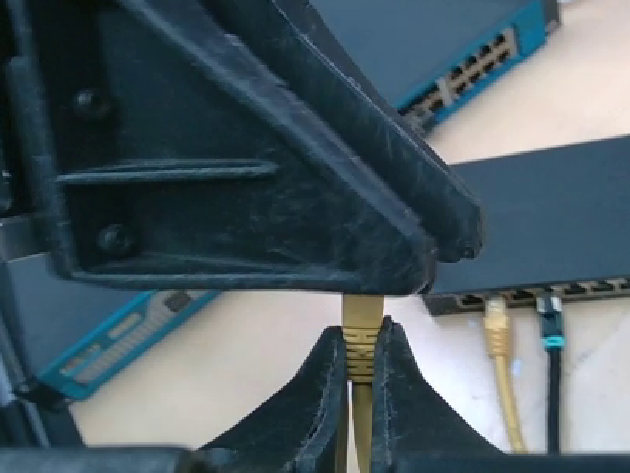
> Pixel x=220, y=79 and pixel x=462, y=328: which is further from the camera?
Pixel x=462, y=328
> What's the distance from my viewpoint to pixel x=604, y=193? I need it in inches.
13.0 inches
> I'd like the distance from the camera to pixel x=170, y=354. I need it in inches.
17.2 inches
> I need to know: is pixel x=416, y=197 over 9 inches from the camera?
Nope
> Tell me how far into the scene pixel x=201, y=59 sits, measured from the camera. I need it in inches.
4.6 inches
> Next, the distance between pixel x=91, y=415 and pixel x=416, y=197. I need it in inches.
14.6 inches
